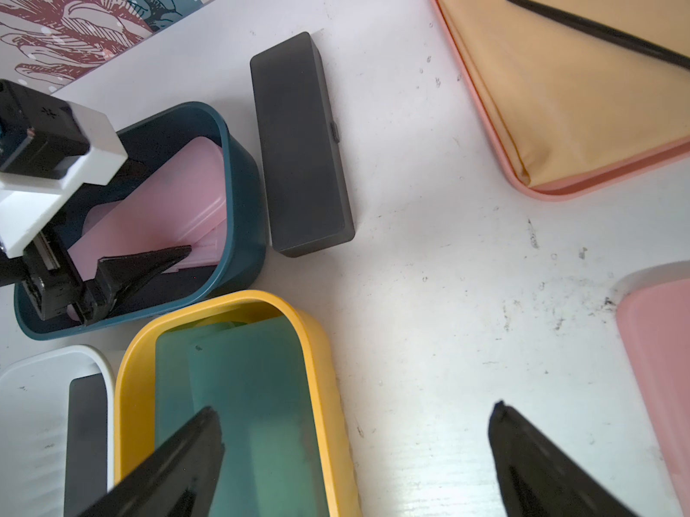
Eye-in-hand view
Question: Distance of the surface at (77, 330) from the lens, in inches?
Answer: 10 inches

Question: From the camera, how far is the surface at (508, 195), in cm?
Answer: 22 centimeters

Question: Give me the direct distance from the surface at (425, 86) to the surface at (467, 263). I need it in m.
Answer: 0.15 meters

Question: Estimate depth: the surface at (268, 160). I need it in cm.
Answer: 27 centimeters

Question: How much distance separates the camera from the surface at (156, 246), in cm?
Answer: 27 centimeters

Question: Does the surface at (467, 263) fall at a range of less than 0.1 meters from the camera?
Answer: no

